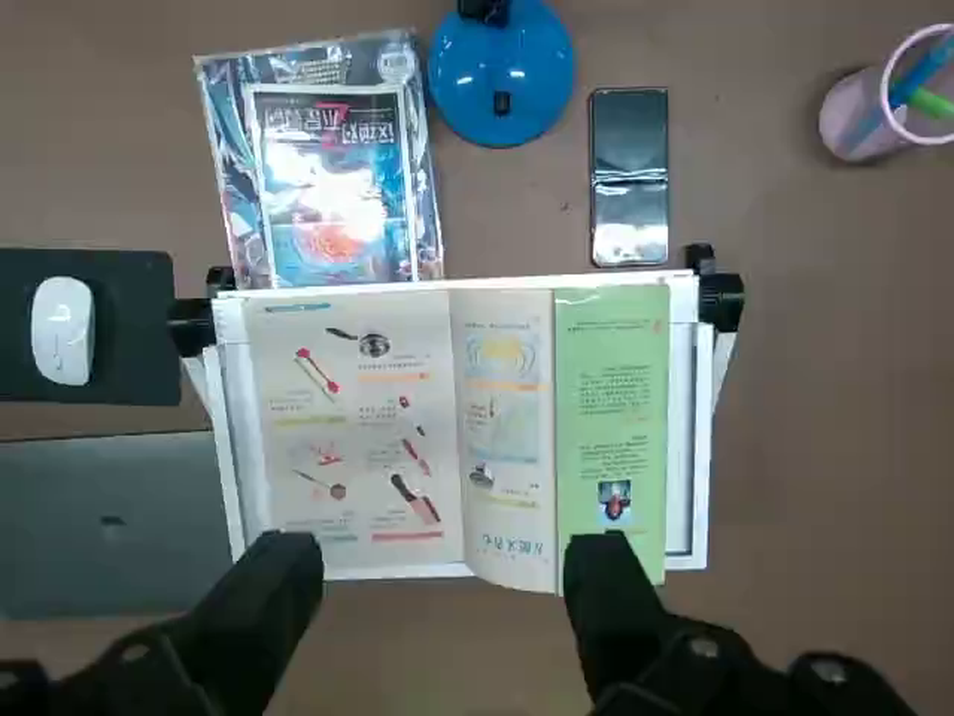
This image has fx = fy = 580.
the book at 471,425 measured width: 32.9 cm.
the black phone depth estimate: 54.8 cm.
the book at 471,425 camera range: 46.1 cm.
